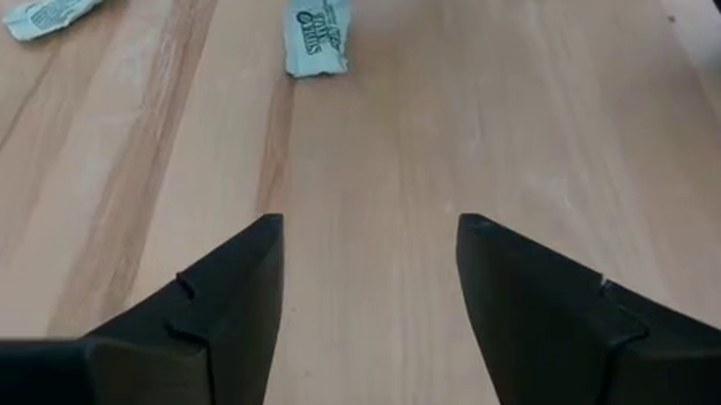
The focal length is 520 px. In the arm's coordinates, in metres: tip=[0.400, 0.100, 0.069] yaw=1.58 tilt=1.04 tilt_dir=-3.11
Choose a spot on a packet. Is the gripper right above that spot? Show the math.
Packet: at (316, 29)
Going straight down, the gripper lands at: (356, 350)
Gap right in the image ≈ -0.014 m
Gap up in the image ≈ 0.148 m
Image right, in the arm's axes = (cos(yaw), sin(yaw)) = (cos(1.58), sin(1.58)) = (-0.009, 1.000)
Image up, in the arm's axes = (-sin(yaw), cos(yaw)) = (-1.000, -0.009)
Move = gap right * image right + gap up * image up = -0.014 * (-0.009, 1.000) + 0.148 * (-1.000, -0.009) = (-0.148, -0.015) m
Target = tip + move = (0.400, 0.100) + (-0.148, -0.015) = (0.252, 0.085) m
Distance to move = sqrt((-0.148)^2 + (-0.015)^2) = 0.149 m
Lined up (within 0.02 m)? 0.149 >= 0.02, so no
